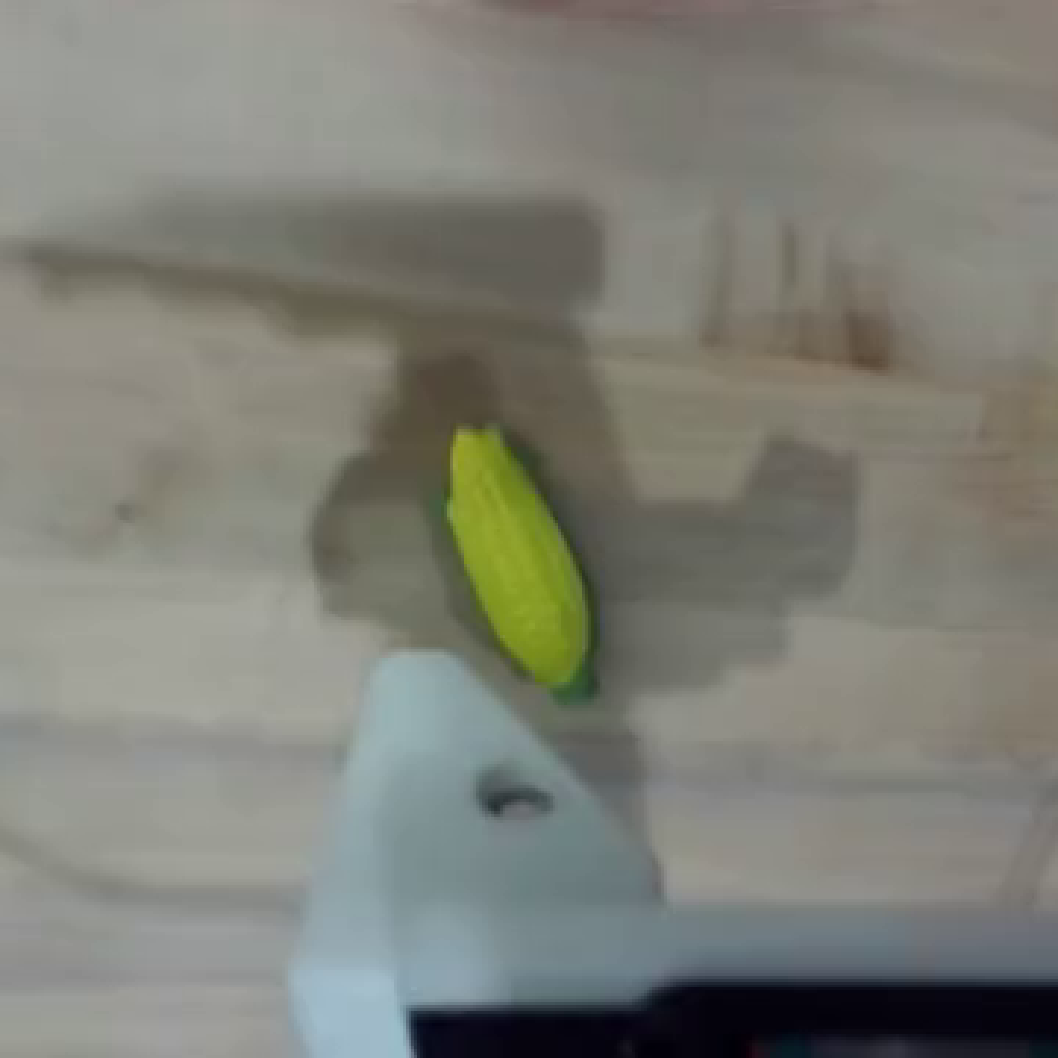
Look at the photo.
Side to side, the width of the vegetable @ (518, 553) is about 3.6 cm.
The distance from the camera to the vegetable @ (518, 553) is 33.3 cm.
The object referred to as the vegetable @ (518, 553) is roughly 9.8 cm long.
